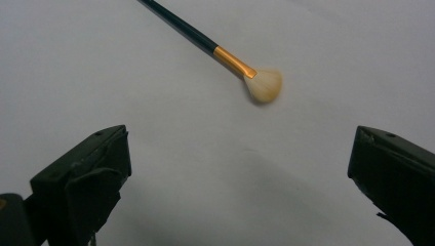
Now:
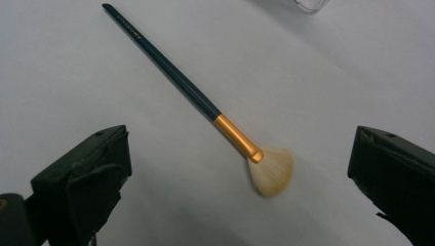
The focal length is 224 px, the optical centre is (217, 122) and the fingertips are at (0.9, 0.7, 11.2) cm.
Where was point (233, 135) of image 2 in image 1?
[230, 60]
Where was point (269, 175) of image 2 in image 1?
[262, 84]
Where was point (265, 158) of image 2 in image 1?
[258, 74]
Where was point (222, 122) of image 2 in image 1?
[219, 51]
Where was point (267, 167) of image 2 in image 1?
[260, 80]
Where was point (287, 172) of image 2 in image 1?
[278, 83]
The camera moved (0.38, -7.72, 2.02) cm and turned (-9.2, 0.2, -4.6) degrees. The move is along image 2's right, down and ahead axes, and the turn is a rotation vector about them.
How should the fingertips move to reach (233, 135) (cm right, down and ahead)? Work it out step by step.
Match in image 1: (230, 60)
Lens distortion: small
With the camera's turn undone = (230, 60) rotated by (9.2, -0.2, 4.6) degrees = (237, 20)
Shift in y = 20 - 135 = -115 px
Pixels from centre = 20 - 122 = -102 px
Depth = (focal length * move down - pixels from centre * move ahead) / shift = (224 * (-7.72) - (-102) * 2.02) / (-115) = (-1729.28 - (-206.04)) / (-115) = -1523.24 / (-115) = 13.2 cm
Right of the camera = (x - centre x) * depth / focal length = (233 - 217) * 13.2 / 224 = 0.9 cm
Down from the camera = (y - centre y) * depth / focal length = (135 - 122) * 13.2 / 224 = 0.8 cm
From the fingertips = (right, down, depth) - fingertips = (0.9, 0.8, 13.2) - (0.9, 0.7, 11.2) = (0.0, 0.1, 2.0) cm
Between the fingers? no
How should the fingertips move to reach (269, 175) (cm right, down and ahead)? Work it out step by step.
Match in image 1: (262, 84)
Lens distortion: small
With the camera's turn undone = (262, 84) rotated by (9.2, -0.2, 4.6) degrees = (267, 50)
Shift in y = 50 - 175 = -125 px
Pixels from centre = 50 - 122 = -72 px
Depth = (focal length * move down - pixels from centre * move ahead) / shift = (224 * (-7.72) - (-72) * 2.02) / (-125) = (-1729.28 - (-145.44)) / (-125) = -1583.84 / (-125) = 12.7 cm
Right of the camera = (x - centre x) * depth / focal length = (269 - 217) * 12.7 / 224 = 2.9 cm
Down from the camera = (y - centre y) * depth / focal length = (175 - 122) * 12.7 / 224 = 3.0 cm
From the fingertips = (right, down, depth) - fingertips = (2.9, 3.0, 12.7) - (0.9, 0.7, 11.2) = (2.0, 2.3, 1.5) cm
Between the fingers? no
